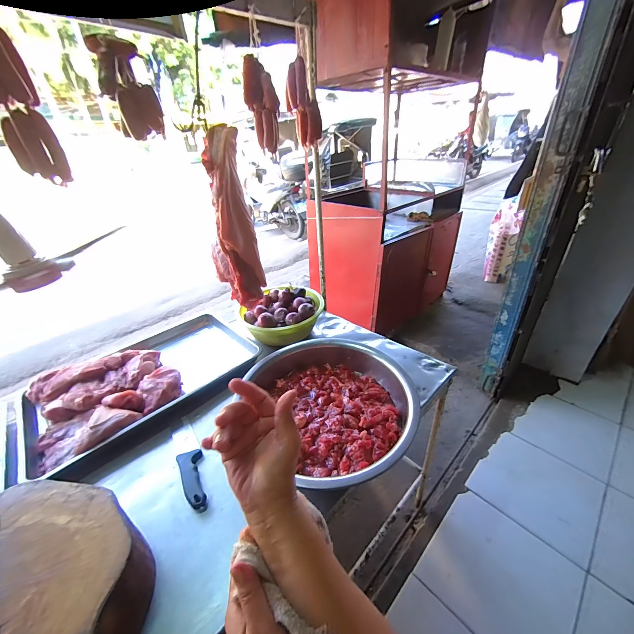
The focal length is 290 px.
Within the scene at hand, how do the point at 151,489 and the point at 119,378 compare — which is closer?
the point at 151,489

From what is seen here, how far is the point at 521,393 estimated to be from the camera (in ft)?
4.977

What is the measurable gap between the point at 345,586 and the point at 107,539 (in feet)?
1.267

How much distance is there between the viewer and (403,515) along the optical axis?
1.153 metres

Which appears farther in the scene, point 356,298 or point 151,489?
point 356,298

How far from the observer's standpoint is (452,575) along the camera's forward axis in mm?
943

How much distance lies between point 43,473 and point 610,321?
88.34 inches

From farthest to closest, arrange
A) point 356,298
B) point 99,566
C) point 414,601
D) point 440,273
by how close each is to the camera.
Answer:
point 440,273 > point 356,298 > point 414,601 > point 99,566

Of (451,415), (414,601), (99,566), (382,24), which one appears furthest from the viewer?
(451,415)

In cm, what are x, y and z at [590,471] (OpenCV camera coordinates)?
(112.7, 63.6, 119.1)

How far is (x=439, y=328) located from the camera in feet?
7.313

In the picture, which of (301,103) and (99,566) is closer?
(99,566)

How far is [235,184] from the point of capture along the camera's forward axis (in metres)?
0.705

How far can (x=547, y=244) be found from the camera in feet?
3.611

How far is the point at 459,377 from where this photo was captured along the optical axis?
5.880 ft

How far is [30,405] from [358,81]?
1813 millimetres

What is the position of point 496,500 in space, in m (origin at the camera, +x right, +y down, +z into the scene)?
(0.705, 0.722, 1.136)

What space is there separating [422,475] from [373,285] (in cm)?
103.8

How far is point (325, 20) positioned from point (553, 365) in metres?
2.065

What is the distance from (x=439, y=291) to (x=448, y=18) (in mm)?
1580

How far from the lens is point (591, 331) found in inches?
59.24

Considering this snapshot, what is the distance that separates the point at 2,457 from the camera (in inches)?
24.98

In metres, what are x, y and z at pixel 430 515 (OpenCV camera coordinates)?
(0.437, 0.767, 1.117)
